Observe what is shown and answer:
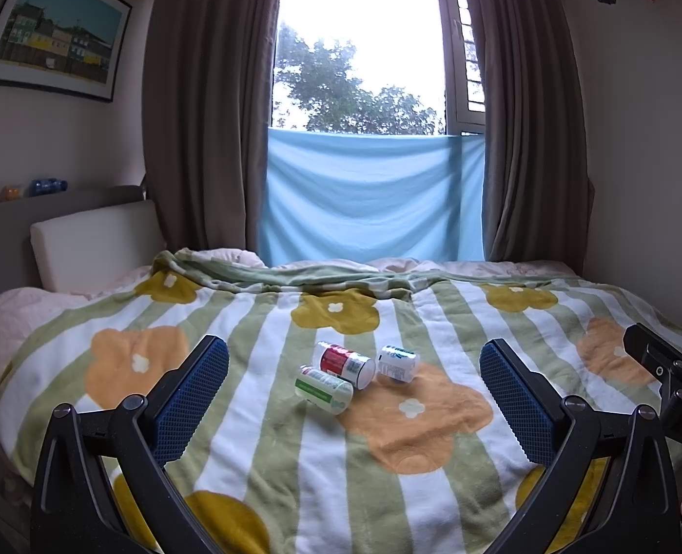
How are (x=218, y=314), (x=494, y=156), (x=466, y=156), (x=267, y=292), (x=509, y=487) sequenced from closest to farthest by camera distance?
(x=509, y=487) → (x=218, y=314) → (x=267, y=292) → (x=494, y=156) → (x=466, y=156)

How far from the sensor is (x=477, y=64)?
1.036 m

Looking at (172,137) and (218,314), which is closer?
(218,314)

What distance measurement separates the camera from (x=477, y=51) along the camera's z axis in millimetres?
996

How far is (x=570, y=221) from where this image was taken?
3.728 feet

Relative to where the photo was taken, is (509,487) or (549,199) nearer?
(509,487)

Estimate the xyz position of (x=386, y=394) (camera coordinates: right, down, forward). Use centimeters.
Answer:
(8.3, 22.1, 52.8)

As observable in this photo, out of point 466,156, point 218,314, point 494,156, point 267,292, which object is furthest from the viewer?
point 466,156

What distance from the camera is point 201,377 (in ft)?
0.305

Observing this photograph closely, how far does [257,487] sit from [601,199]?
1.583 metres

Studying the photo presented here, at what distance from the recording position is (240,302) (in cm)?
83.9

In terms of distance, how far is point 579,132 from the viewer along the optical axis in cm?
96.6

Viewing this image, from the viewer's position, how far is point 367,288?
900 millimetres

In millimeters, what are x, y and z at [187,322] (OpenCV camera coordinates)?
(-382, 120, 677)

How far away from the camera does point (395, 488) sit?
326mm

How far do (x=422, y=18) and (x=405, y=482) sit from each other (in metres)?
1.771

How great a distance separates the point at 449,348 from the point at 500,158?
934 mm

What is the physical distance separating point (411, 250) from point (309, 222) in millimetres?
495

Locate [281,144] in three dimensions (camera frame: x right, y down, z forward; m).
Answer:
(-0.275, -0.593, 1.245)

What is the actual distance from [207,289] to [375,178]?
86.2 cm

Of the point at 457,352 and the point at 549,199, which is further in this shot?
the point at 549,199

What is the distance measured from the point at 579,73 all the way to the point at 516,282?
115.0 centimetres

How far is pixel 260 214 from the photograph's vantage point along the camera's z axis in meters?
1.267
